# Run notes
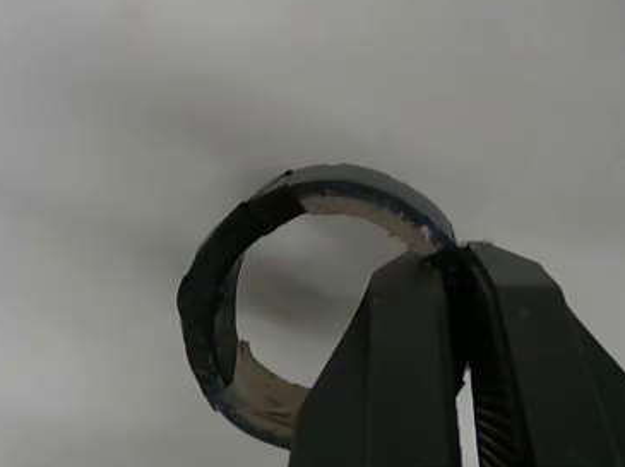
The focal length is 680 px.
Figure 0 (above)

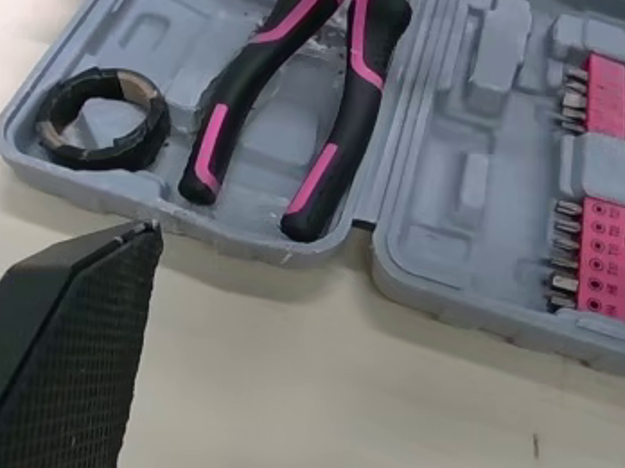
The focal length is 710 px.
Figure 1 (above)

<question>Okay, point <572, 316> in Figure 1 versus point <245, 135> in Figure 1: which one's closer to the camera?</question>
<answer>Point <572, 316> in Figure 1.</answer>
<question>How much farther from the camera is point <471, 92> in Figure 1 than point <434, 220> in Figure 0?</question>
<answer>6.9 inches.</answer>
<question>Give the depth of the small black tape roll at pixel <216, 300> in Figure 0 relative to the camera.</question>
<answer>About 3.7 inches.</answer>
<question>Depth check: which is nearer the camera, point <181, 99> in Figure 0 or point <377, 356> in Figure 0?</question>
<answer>Point <377, 356> in Figure 0.</answer>
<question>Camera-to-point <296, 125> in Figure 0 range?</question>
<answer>About 4.5 inches.</answer>
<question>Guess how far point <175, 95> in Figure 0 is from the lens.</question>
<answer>About 4.6 inches.</answer>
